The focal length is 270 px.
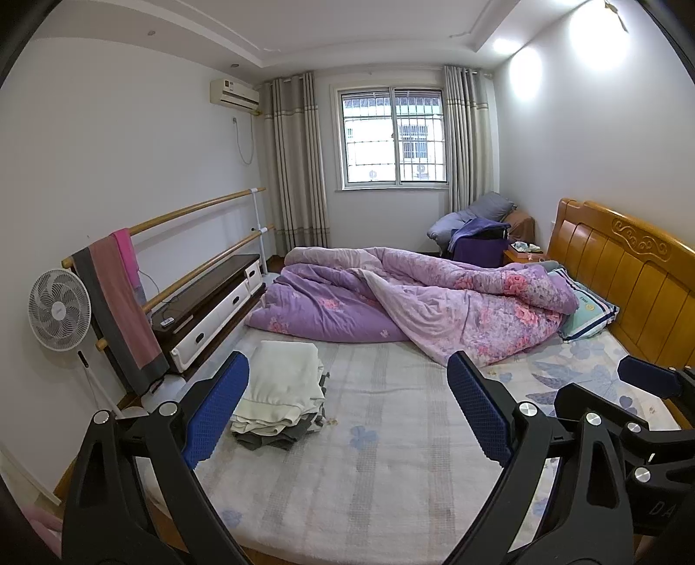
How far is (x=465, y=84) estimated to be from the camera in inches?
96.77

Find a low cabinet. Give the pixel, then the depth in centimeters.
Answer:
(213, 300), 205.9 centimeters

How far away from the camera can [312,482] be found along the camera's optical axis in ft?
1.916

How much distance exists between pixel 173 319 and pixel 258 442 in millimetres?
1336

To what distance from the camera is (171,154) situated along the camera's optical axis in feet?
5.818

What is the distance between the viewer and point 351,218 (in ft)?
11.583

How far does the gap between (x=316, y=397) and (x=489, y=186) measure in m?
3.354

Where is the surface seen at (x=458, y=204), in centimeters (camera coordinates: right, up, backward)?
(140.4, 96.1, -311.6)

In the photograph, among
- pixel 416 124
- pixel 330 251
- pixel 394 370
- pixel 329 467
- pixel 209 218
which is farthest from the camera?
pixel 416 124

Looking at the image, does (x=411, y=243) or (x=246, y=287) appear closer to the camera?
(x=246, y=287)

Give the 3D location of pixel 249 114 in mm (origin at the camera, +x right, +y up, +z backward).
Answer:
(-1345, 2240, -2934)

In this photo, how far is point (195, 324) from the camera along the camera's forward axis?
69.11 inches

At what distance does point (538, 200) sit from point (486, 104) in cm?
156.0

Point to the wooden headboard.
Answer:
[630, 270]

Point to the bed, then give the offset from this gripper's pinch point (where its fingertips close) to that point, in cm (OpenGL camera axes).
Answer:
(391,456), offset (12.6, -48.3, -52.0)

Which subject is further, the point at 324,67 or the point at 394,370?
the point at 324,67

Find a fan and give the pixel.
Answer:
[59,311]

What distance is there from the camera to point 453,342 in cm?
105.6

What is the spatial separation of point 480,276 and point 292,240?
287.4cm

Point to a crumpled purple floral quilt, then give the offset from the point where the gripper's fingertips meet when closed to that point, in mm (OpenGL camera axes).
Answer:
(413, 304), offset (292, -77, -1049)

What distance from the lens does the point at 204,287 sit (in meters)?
2.098

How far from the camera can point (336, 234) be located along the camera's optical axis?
3.620m

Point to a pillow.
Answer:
(591, 311)
